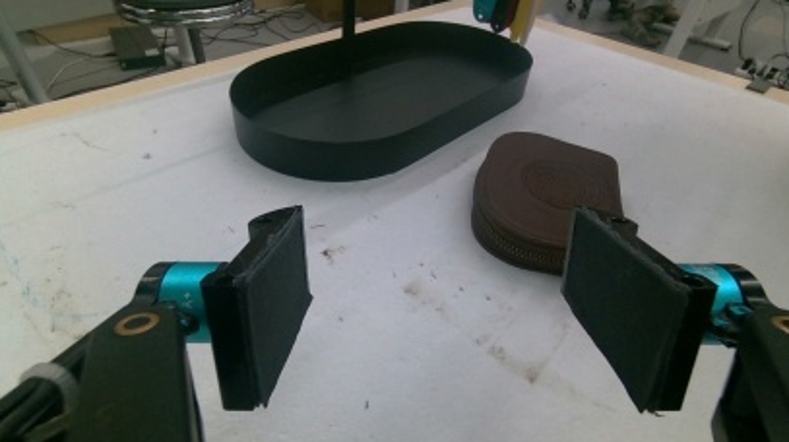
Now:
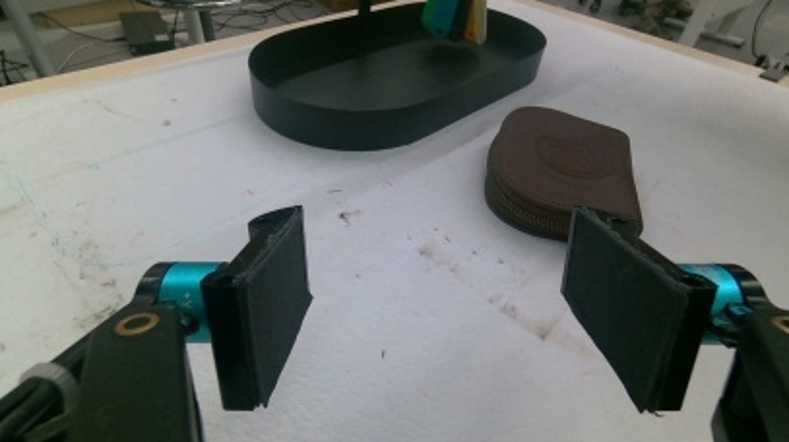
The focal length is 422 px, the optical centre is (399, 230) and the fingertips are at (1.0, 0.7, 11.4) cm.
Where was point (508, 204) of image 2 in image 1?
[495, 236]
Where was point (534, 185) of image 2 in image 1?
[520, 217]
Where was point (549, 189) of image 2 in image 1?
[536, 221]
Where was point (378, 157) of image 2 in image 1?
[363, 188]
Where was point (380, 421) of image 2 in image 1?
out of view
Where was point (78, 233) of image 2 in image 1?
[51, 281]
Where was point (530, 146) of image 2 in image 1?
[516, 173]
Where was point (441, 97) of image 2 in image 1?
[426, 123]
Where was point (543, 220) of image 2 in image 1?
[531, 253]
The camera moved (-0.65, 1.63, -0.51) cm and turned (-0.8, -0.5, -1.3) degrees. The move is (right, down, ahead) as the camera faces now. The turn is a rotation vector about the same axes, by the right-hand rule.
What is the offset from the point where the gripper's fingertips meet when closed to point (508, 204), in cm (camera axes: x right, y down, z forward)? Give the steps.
Match in image 1: (495, 236)
Lens distortion: small
Without the rotation = (495, 236) rotated by (0.8, 0.5, 1.3) degrees = (499, 232)
Disparity in y = 232 − 204 = 28 px
Pixels from centre = 232 − 230 = 2 px
Depth = (focal length × move down − pixels from centre × move ahead) / disparity = (422 × 1.63 − 2 × (-0.51)) / 28 = (687.86 − (-1.02)) / 28 = 688.88 / 28 = 24.6 cm
Right of the camera = (x − centre x) × depth / focal length = (508 − 399) × 24.6 / 422 = 6.4 cm
Down from the camera = (y − centre y) × depth / focal length = (204 − 230) × 24.6 / 422 = -1.5 cm
Offset = (right, down, depth) − fingertips = (6.4, -1.5, 24.6) − (1.0, 0.7, 11.4) = (5.4, -2.2, 13.2) cm
Is that point where the fingertips would close? no
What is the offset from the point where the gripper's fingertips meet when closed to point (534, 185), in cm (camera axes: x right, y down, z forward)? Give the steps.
Match in image 1: (520, 217)
Lens distortion: small
Without the rotation = (520, 217) rotated by (0.8, 0.5, 1.3) degrees = (524, 214)
Disparity in y = 214 − 185 = 29 px
Pixels from centre = 214 − 230 = -16 px
Depth = (focal length × move down − pixels from centre × move ahead) / disparity = (422 × 1.63 − (-16) × (-0.51)) / 29 = (687.86 − 8.16) / 29 = 679.7 / 29 = 23.4 cm
Right of the camera = (x − centre x) × depth / focal length = (534 − 399) × 23.4 / 422 = 7.5 cm
Down from the camera = (y − centre y) × depth / focal length = (185 − 230) × 23.4 / 422 = -2.5 cm
Offset = (right, down, depth) − fingertips = (7.5, -2.5, 23.4) − (1.0, 0.7, 11.4) = (6.5, -3.2, 12.0) cm
Is that point where the fingertips would close? no
